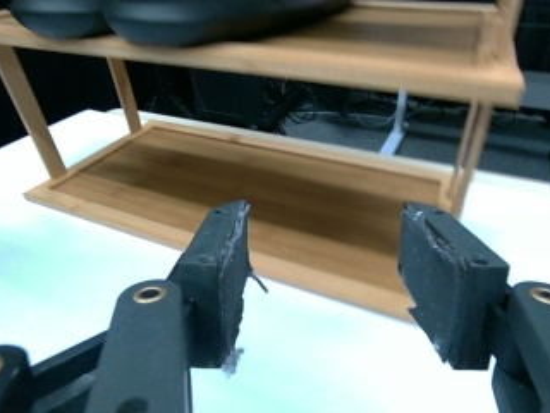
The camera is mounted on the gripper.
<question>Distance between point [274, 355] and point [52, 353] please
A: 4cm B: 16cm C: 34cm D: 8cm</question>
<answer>B</answer>
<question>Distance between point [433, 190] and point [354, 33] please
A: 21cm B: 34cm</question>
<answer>A</answer>
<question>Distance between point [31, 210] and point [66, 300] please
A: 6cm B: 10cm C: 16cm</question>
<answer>C</answer>
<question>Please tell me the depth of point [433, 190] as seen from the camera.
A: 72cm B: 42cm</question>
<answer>B</answer>
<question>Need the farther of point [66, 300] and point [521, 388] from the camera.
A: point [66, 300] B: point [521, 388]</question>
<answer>A</answer>
